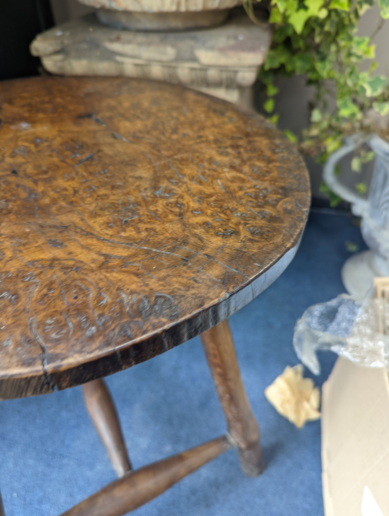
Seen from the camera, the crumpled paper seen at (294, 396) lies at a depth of 44.5 inches.
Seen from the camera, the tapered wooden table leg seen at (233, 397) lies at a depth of 36.5 inches.
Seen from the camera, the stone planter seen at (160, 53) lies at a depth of 44.7 inches.
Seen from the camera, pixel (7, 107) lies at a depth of 38.2 inches.
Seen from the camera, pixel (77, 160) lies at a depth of 33.5 inches.
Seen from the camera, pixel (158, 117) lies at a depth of 36.8 inches.
